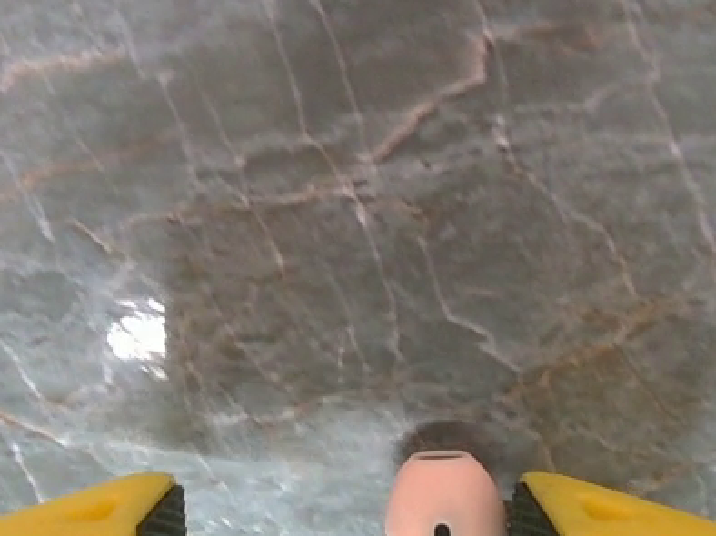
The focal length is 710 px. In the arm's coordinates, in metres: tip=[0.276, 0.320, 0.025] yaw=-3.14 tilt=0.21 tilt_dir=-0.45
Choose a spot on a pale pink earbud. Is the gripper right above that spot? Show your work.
Pale pink earbud: pixel (444, 520)
Where the gripper would land: (357, 468)
Offset right in the picture ≈ 0.012 m
Offset up in the picture ≈ -0.001 m
Picture right, in the arm's axes = (cos(yaw), sin(yaw)) = (cos(-3.14), sin(-3.14)) = (-1.000, -0.002)
Picture up, in the arm's axes = (-sin(yaw), cos(yaw)) = (0.002, -1.000)
Move = offset right × picture right + offset up × picture up = 0.012 × (-1.000, -0.002) + (-0.001) × (0.002, -1.000) = (-0.012, 0.001) m
New position = tip + move = (0.276, 0.320) + (-0.012, 0.001) = (0.264, 0.321) m
Distance to move = √((-0.012)² + 0.001²) = 0.012 m
Lined up (within 0.02 m)? 0.012 < 0.02, so yes
